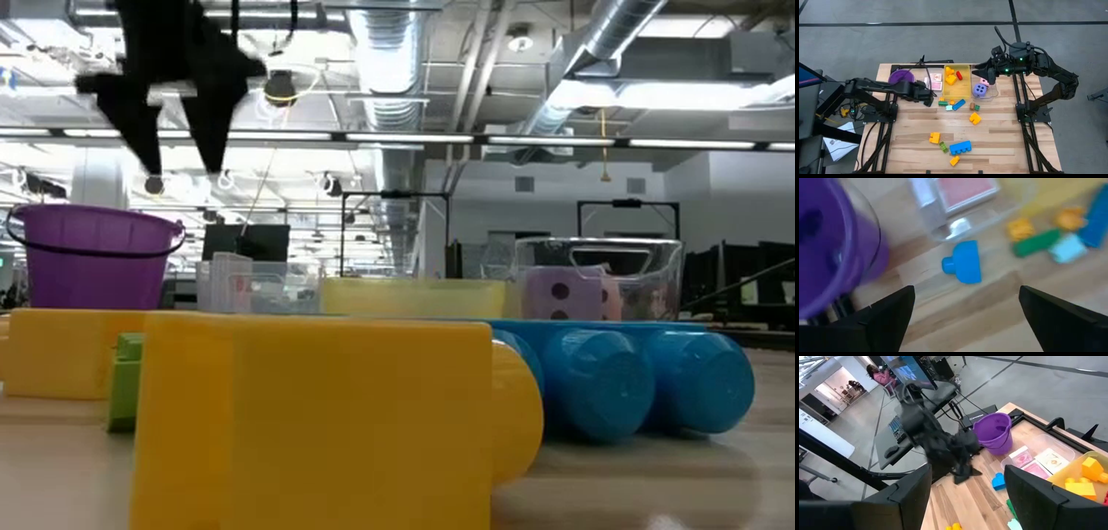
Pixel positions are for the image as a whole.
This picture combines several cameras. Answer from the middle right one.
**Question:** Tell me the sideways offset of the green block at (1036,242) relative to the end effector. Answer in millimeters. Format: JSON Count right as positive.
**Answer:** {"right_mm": 110}

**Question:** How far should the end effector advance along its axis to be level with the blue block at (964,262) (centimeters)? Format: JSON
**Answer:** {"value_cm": 12.6}

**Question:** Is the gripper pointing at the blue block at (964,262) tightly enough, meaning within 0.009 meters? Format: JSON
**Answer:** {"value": false}

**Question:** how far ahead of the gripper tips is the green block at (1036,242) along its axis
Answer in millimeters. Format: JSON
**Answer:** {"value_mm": 130}

